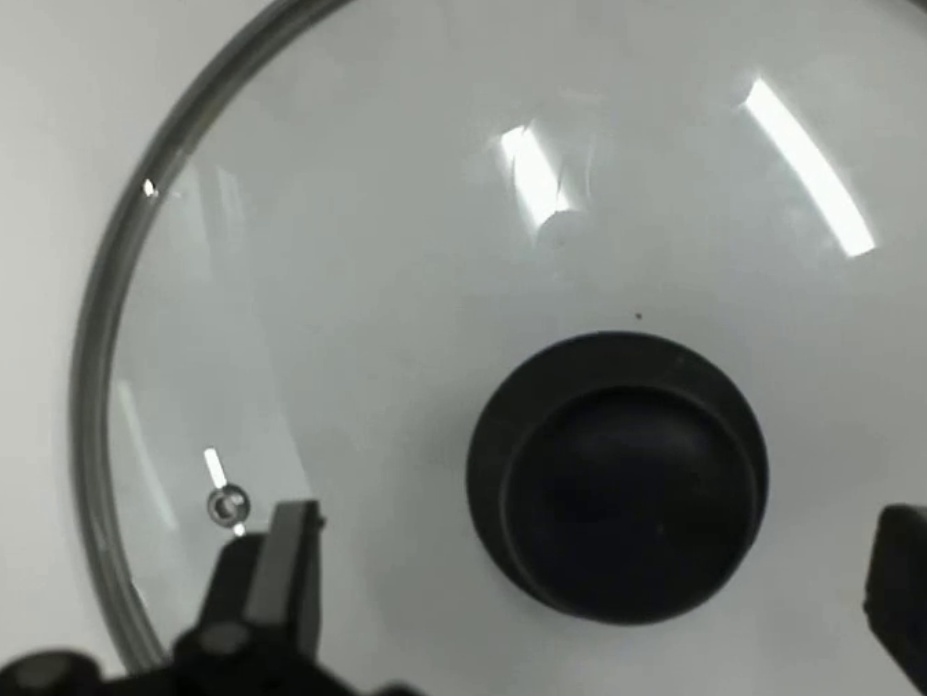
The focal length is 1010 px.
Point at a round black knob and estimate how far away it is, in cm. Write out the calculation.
Position in the image: (616, 455)
Edges: (617, 333), (617, 623)
Span in the image = 623 - 333 = 290 px
Actual span ≈ 5.8 cm
Distance = focal length * actual span / span in the image = 1010 * 5.8 / 290 = 20.2 cm
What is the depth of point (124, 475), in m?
0.254
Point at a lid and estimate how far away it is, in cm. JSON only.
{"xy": [641, 249], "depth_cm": 23.3}
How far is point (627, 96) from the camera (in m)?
0.227
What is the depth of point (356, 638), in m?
0.253
